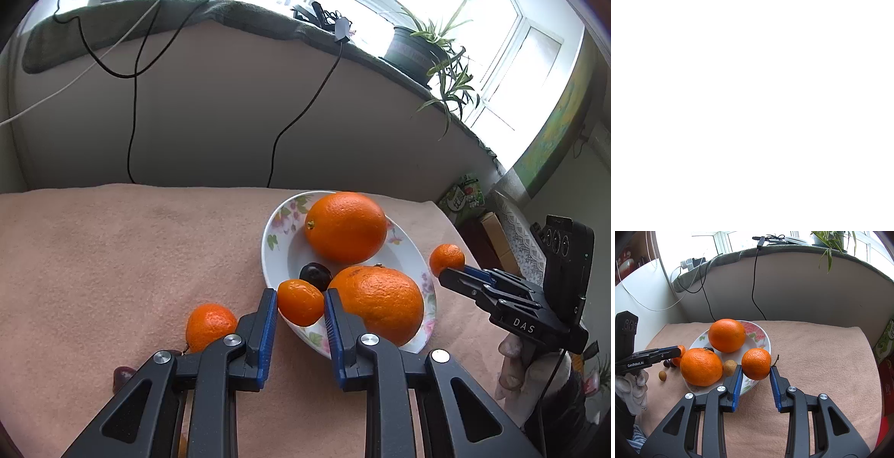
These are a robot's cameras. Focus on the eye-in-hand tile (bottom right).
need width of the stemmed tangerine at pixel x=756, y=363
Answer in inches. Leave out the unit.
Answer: 1.2
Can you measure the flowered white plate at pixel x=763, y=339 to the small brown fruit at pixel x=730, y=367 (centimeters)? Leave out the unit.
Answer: 7.6
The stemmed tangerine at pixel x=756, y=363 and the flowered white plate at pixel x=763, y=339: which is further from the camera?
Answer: flowered white plate
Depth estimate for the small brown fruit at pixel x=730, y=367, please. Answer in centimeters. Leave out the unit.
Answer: 16.4
